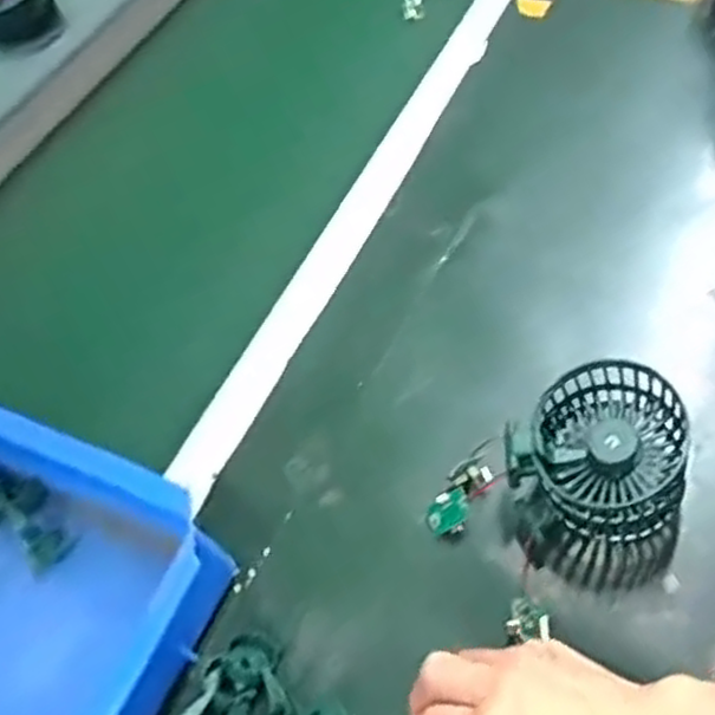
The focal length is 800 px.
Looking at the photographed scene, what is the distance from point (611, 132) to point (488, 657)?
1.503ft

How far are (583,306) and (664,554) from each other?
0.197 m

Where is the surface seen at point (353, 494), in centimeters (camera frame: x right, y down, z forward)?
(0.2, 8.7, 54.1)

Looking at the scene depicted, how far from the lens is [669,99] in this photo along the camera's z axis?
66.8cm

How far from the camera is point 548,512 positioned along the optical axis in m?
0.466

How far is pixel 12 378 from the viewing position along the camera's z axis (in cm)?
68.6

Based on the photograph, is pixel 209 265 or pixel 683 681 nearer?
pixel 683 681

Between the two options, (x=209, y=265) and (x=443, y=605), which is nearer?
(x=443, y=605)

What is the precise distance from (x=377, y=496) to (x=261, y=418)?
0.102m

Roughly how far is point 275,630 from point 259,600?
0.022m

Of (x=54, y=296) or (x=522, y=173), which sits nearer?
(x=522, y=173)

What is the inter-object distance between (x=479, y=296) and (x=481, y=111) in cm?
18.9

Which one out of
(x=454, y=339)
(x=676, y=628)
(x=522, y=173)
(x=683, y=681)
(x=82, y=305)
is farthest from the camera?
(x=82, y=305)

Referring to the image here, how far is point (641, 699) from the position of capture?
1.248 ft

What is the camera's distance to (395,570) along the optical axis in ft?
1.660

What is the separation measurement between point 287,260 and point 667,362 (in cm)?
34.9

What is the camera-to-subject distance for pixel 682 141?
0.646m

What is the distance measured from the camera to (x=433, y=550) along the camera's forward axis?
0.504 metres

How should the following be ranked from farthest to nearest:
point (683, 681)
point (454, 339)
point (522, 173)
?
1. point (522, 173)
2. point (454, 339)
3. point (683, 681)

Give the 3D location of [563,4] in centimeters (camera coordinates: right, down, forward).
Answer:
(20.1, -34.7, 73.5)

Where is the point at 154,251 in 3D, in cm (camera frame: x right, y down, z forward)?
(-17.9, -10.1, 77.8)

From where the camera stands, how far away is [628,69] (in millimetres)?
692

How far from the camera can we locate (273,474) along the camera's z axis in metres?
0.559
